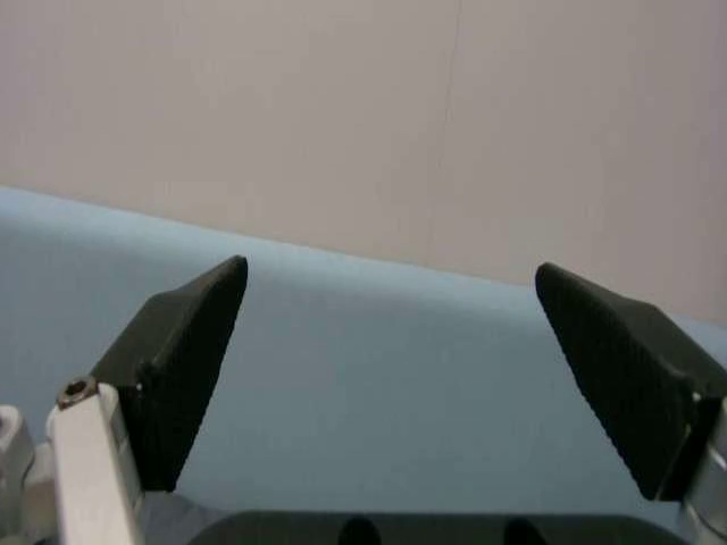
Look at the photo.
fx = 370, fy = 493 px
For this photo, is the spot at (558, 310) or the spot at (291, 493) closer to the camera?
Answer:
the spot at (558, 310)
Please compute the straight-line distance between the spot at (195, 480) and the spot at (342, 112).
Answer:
0.580 meters
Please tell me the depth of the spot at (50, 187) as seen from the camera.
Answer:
0.731 meters
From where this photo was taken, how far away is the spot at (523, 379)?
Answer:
0.617 meters
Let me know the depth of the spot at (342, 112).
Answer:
0.687 meters
